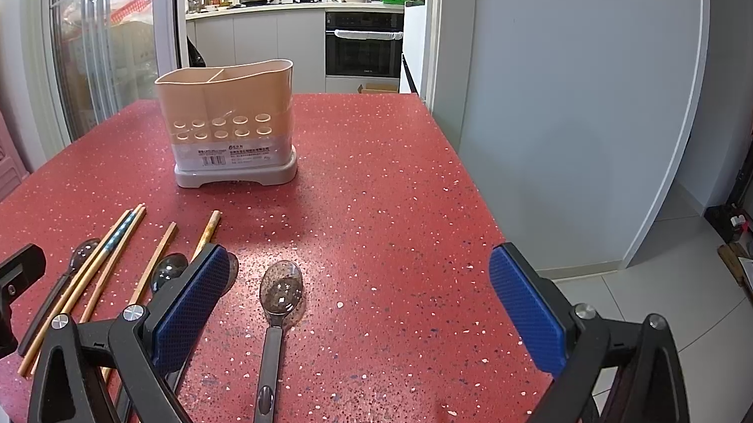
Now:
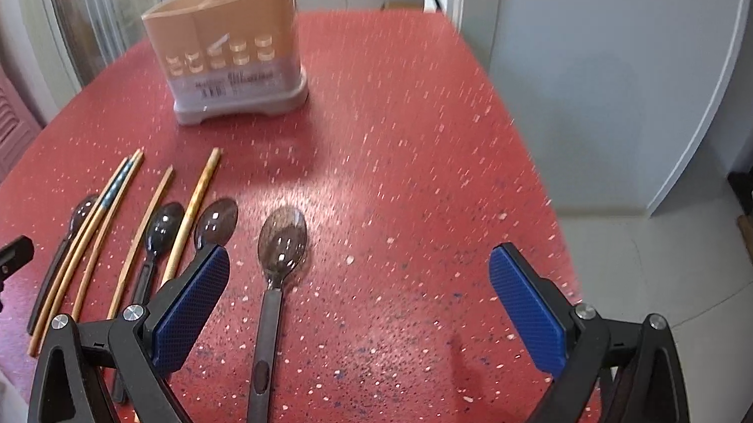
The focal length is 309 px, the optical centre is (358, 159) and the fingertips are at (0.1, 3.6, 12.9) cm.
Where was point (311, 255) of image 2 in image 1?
[306, 301]
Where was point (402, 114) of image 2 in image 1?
[380, 188]
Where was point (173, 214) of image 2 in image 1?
[177, 264]
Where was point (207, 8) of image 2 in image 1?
[215, 83]
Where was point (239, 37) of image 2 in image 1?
[242, 112]
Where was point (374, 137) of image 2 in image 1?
[357, 207]
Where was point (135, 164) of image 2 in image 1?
[137, 217]
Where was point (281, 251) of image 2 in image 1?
[280, 295]
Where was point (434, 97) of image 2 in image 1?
[409, 172]
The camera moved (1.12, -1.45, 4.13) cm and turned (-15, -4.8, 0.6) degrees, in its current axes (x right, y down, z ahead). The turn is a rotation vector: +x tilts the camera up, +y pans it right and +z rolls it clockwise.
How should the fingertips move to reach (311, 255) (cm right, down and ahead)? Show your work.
In image 1: (306, 301)
Lens distortion: too large to triangulate
Depth by eye ≈ 19.4 cm
Right of the camera ≈ -3.1 cm
Down from the camera ≈ 6.3 cm
From the fingertips = (right, down, depth) - fingertips = (-3.1, 6.3, 19.4) - (0.1, 3.6, 12.9) = (-3.2, 2.7, 6.5) cm
Would the fingertips close on that exact spot? no
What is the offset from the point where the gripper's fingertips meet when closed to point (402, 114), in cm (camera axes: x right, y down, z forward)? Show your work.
In image 1: (380, 188)
Lens distortion: small
Without the rotation = (380, 188) rotated by (15, 4.8, -0.6) degrees = (407, 106)
Shift in y = 106 - 114 = -8 px, too small to triangulate
Depth by eye ≈ 30.7 cm
Right of the camera = (x - centre x) · depth / focal length = (402 - 358) · 30.7 / 309 = 4.4 cm
Down from the camera = (y - centre y) · depth / focal length = (114 - 159) · 30.7 / 309 = -4.5 cm
From the fingertips = (right, down, depth) - fingertips = (4.4, -4.5, 30.7) - (0.1, 3.6, 12.9) = (4.3, -8.1, 17.8) cm
Would the fingertips close on that exact spot? no
